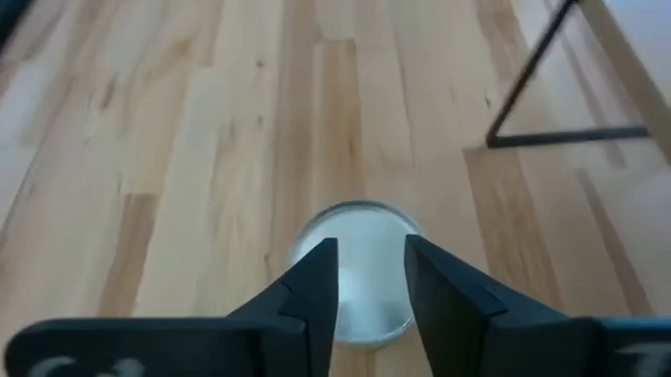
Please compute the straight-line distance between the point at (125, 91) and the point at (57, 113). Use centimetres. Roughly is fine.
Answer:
7 centimetres
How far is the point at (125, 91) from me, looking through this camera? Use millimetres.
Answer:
347 millimetres
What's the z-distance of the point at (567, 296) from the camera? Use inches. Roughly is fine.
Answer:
9 inches
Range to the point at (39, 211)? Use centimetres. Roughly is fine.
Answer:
29 centimetres
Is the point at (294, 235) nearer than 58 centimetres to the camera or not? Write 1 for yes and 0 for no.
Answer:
1
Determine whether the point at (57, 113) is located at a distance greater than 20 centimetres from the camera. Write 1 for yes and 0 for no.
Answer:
1
